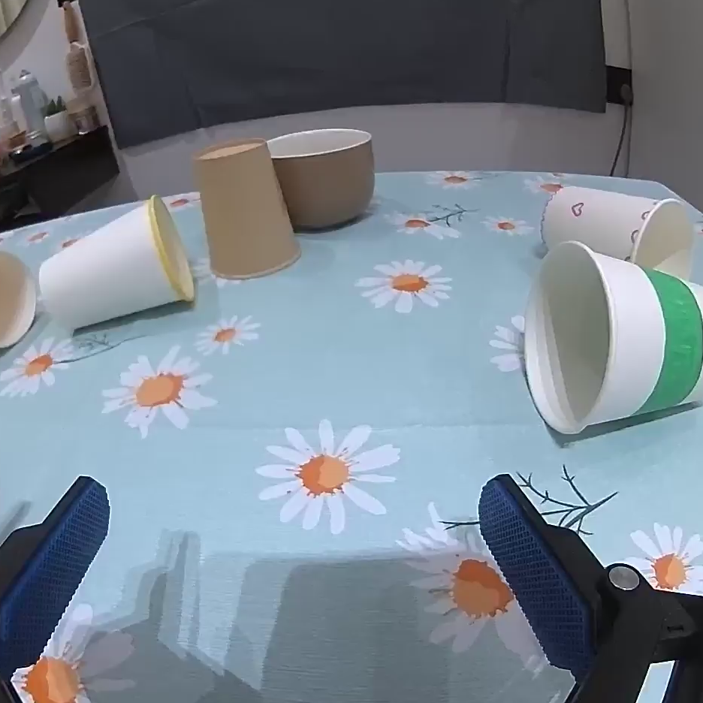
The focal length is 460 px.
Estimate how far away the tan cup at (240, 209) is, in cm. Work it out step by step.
Actual size ≈ 5.6 cm
Opposite edges: (204, 215), (284, 202)
Apparent size = √((284 - 204)² + (215 - 202)²) = 81 px
Distance from the camera = focal length · actual size / apparent size = 460 · 5.6 / 81 = 31.8 cm
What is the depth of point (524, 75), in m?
0.747
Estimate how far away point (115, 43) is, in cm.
84.7
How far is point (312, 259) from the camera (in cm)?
32.6
